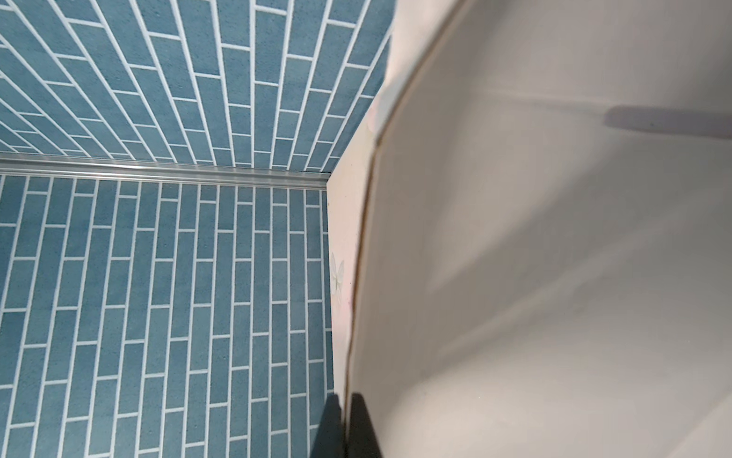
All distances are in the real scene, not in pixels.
For the log: distance between pixel (298, 295) and pixel (48, 99)? -> 548 millimetres.
Is pixel (208, 271) set back farther from the camera than pixel (48, 99)? Answer yes or no. -> Yes.
what depth is pixel (104, 311) at -> 593 millimetres.
Give me the depth of pixel (4, 242). -> 561 millimetres.
please estimate depth for pixel (155, 85) -> 444 millimetres.
How far does pixel (199, 278) lie from the point of view of this shot? -> 668 millimetres.
Compute the depth of pixel (298, 295) in camera coordinates. -> 734 millimetres.
